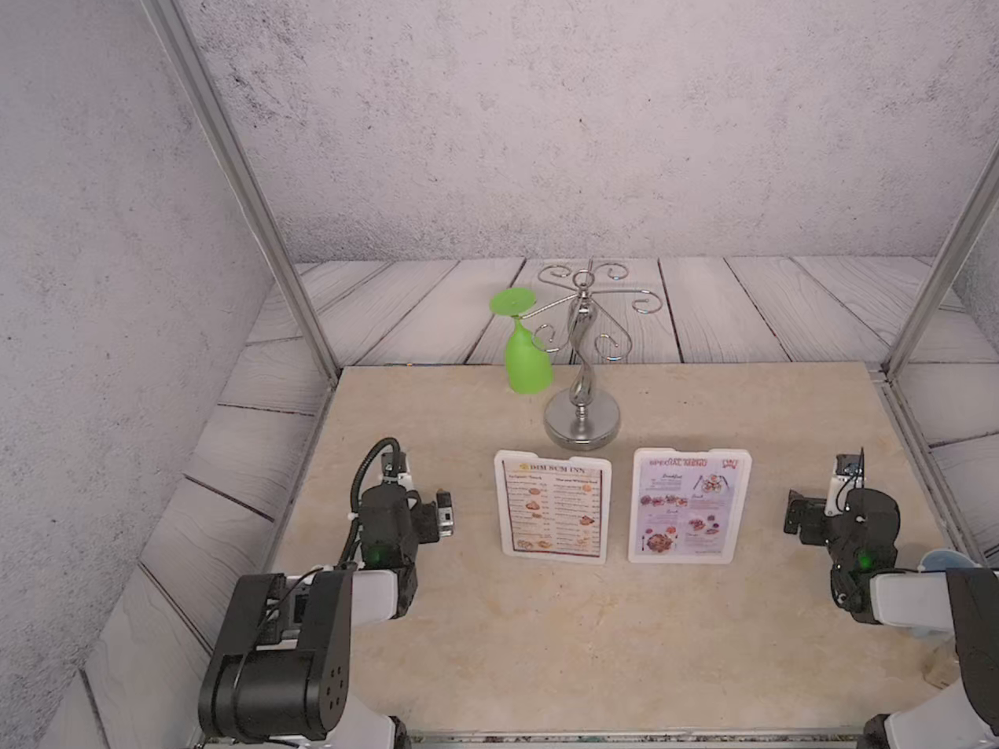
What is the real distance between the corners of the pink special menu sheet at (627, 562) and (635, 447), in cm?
21.1
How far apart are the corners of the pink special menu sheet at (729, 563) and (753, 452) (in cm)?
21.0
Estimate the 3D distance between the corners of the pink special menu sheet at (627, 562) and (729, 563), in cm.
16.2
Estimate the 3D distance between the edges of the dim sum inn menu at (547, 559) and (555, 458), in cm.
20.2
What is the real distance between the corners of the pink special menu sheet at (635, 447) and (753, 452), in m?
0.17
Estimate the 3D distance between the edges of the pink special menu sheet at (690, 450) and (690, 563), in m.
0.21
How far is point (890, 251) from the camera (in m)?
1.07
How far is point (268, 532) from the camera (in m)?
1.05
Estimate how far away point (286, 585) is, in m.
0.53
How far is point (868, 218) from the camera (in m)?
1.02
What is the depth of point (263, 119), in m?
0.89
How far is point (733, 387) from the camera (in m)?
1.21
